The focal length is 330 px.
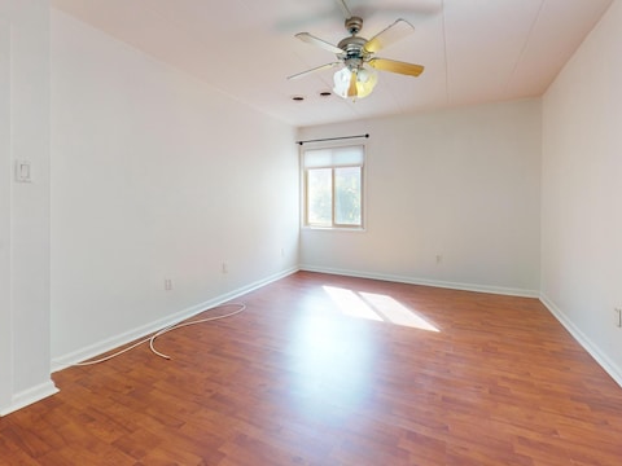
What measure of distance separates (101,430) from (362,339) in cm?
193

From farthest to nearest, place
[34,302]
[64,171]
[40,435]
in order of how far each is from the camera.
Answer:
[64,171], [34,302], [40,435]

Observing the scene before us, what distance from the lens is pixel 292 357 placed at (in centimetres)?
251

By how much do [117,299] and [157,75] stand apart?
2.01m

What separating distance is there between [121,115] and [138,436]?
2322mm

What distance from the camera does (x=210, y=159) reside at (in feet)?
12.0

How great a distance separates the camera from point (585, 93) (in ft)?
8.70

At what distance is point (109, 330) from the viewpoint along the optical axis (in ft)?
8.60

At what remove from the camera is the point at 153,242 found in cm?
300

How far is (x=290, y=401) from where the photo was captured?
6.39 feet

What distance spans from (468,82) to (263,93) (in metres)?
2.27

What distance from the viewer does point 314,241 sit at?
5.62 m

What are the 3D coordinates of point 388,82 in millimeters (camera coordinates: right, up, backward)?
(821, 1612, -3471)

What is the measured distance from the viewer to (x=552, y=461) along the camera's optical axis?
1465mm

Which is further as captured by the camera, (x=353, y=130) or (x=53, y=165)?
(x=353, y=130)

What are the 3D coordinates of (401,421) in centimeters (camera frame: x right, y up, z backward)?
(49, -102, -176)

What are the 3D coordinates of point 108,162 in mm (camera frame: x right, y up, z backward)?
(-1594, 555, -2554)

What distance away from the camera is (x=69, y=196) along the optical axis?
91.5 inches

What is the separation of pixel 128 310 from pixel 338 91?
2538 millimetres

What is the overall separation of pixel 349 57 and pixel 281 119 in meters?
2.72

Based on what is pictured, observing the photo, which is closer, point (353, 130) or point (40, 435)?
point (40, 435)

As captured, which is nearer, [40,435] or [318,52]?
[40,435]

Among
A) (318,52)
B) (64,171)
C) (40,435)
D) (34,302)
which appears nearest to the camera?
(40,435)
